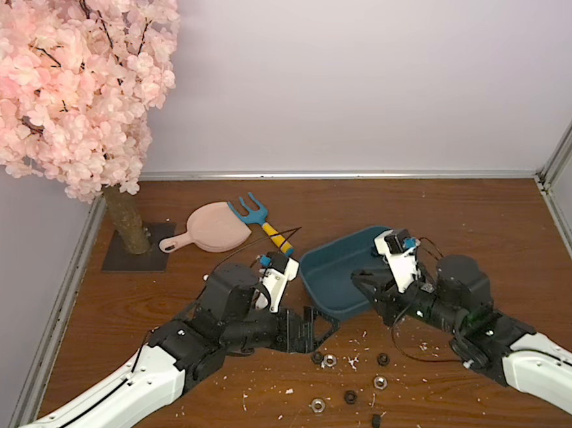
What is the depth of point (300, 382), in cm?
89.1
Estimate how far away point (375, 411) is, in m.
0.85
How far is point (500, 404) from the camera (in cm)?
85.8
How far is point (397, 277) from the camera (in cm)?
71.8
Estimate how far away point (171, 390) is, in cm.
54.9
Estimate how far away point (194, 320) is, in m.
0.63
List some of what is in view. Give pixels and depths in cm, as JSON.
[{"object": "dark square tree base", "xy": [155, 259], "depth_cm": 107.3}, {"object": "pink plastic dustpan", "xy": [212, 227], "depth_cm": 113.5}]
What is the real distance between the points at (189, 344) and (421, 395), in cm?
49.5
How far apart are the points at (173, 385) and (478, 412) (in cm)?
58.2
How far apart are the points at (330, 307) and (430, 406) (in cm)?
25.4
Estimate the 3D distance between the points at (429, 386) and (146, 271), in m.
0.64
